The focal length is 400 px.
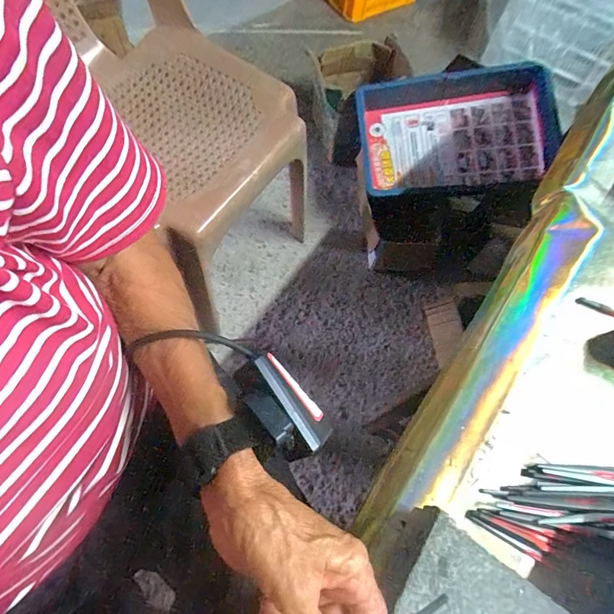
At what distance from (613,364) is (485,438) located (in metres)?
0.146

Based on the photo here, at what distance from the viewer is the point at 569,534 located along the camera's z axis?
0.310 metres

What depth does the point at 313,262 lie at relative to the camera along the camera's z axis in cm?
100.6

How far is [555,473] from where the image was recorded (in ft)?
1.075

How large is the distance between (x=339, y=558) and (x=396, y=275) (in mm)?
829

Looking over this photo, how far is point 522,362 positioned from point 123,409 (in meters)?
0.342

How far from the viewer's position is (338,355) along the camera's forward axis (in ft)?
3.028

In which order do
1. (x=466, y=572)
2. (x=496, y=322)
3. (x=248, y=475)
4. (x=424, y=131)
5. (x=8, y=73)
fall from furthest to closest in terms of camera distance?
(x=424, y=131) → (x=496, y=322) → (x=466, y=572) → (x=248, y=475) → (x=8, y=73)

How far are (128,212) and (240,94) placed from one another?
0.497m

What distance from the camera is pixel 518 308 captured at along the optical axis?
0.411 m

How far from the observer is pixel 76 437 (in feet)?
0.790

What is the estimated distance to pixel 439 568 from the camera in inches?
10.08

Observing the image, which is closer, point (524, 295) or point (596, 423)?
point (596, 423)

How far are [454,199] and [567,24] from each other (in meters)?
0.686

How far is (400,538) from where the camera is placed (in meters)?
0.317

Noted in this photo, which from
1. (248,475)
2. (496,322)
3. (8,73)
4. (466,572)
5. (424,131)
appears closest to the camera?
(8,73)

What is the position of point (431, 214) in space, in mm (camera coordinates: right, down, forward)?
(291, -216, 928)

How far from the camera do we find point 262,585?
193 mm

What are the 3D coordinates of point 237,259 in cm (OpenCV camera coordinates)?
(-17.4, -12.0, 99.6)

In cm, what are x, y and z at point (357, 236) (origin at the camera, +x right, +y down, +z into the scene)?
(12.8, -17.8, 101.4)

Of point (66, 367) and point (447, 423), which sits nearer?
point (66, 367)

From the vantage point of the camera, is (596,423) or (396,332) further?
(396,332)

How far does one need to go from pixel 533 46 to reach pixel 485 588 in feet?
4.771
